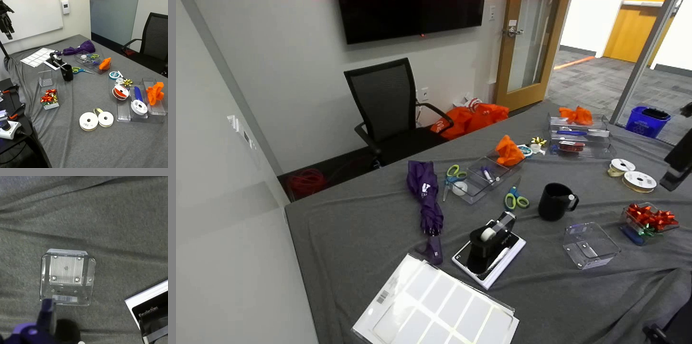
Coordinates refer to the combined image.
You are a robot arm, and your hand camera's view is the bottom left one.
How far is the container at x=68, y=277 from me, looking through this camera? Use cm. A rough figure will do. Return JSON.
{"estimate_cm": 54}

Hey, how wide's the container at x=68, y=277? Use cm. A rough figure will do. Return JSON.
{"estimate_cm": 12}

